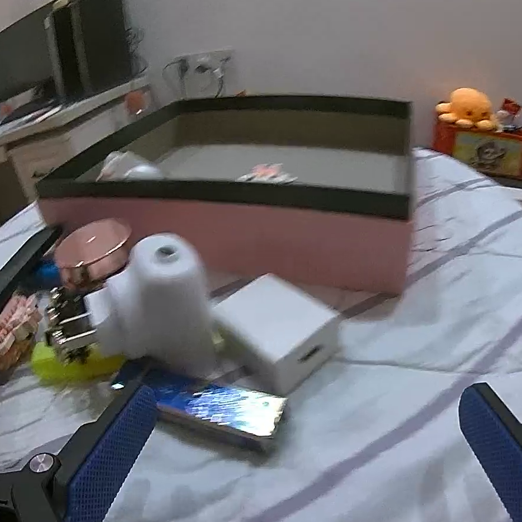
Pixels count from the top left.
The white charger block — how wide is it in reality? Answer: Approximately 0.051 meters.
